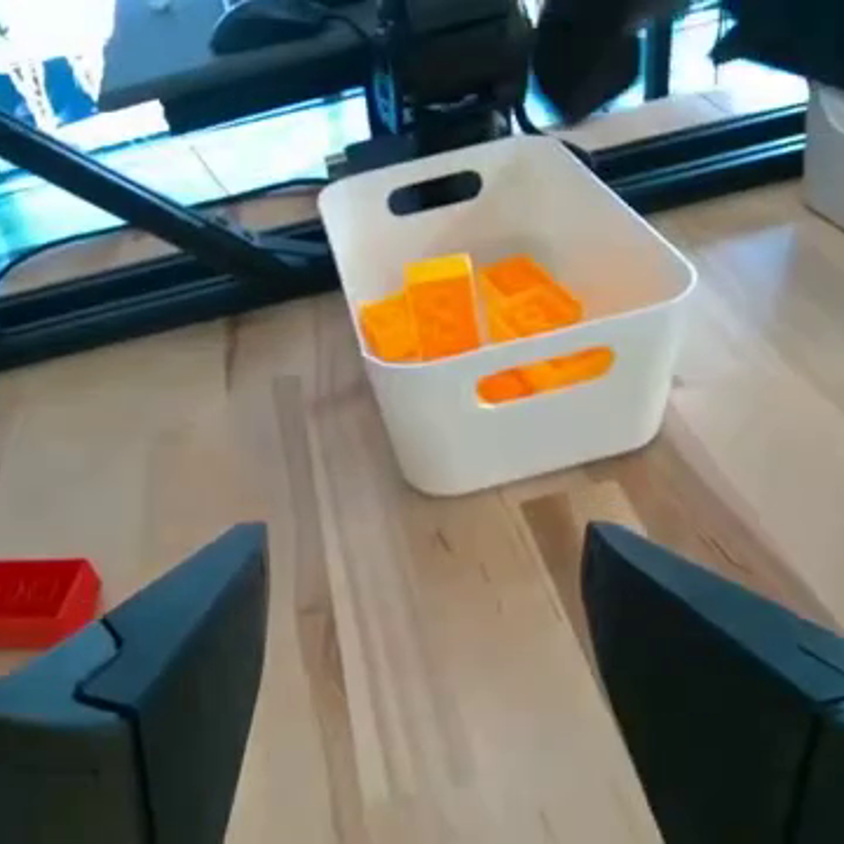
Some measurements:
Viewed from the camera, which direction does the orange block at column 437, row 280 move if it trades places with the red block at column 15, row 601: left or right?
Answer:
left
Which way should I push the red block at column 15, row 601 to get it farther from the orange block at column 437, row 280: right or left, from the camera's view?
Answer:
left
